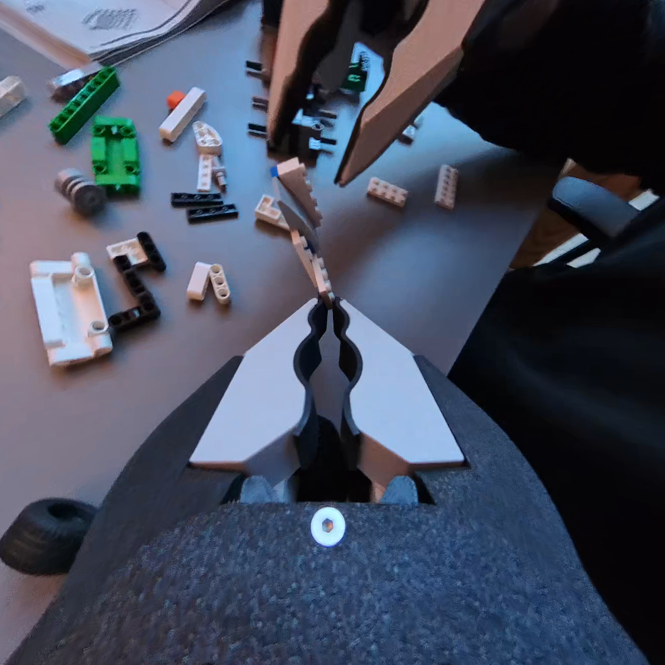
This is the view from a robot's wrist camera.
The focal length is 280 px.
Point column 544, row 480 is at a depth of 17.9 cm.
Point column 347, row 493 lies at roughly 14.8 cm from the camera.
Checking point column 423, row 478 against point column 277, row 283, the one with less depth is point column 423, row 478.
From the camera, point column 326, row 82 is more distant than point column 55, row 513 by 4.1 cm.
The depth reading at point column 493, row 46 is 17.3 cm.
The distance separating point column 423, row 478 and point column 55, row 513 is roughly 14.4 cm.
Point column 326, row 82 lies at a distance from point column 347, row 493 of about 22.1 cm.
